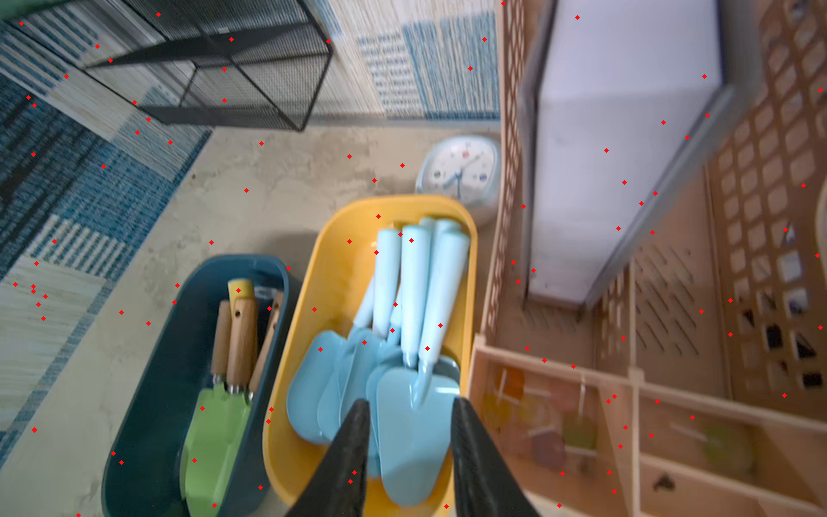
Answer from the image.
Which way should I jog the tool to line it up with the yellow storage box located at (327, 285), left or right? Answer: Left
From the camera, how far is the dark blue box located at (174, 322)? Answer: 33.4 centimetres
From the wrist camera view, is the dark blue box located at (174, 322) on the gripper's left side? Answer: Yes
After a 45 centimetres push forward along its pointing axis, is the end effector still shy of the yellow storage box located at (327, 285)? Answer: No
